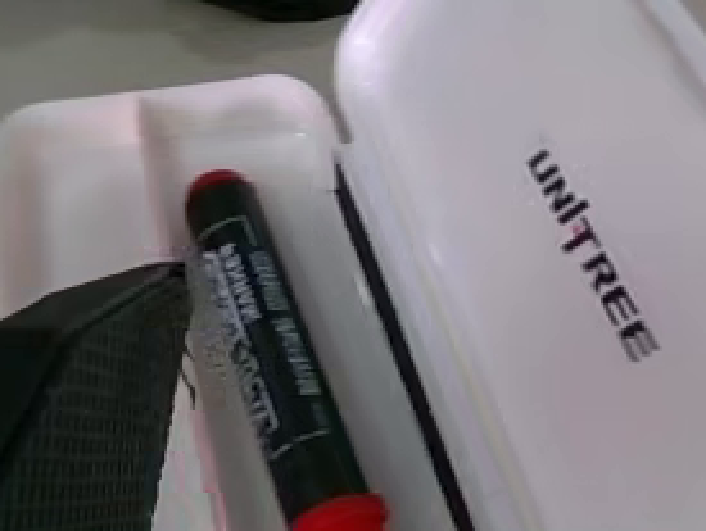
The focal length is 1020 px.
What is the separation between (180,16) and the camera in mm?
342

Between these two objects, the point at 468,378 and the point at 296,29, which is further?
the point at 296,29

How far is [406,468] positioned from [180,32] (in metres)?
0.175

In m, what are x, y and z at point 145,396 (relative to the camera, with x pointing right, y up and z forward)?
(-0.018, -0.011, 0.093)

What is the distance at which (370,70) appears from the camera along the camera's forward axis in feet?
0.932

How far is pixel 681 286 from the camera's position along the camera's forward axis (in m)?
0.190

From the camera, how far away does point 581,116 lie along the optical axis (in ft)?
0.714

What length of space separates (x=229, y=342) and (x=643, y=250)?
101 millimetres

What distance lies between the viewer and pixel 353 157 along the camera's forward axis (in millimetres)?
278

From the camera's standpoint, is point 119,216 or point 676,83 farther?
point 119,216

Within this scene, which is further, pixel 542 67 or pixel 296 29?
pixel 296 29

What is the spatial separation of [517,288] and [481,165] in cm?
3.4

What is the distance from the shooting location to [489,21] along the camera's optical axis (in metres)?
0.245

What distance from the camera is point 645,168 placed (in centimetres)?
20.2

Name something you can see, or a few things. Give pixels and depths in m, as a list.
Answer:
- red marker (281,427): 0.225 m

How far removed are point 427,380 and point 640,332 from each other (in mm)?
61

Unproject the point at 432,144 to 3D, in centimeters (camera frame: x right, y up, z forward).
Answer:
(2.1, 3.2, 26.3)

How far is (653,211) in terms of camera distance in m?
0.198
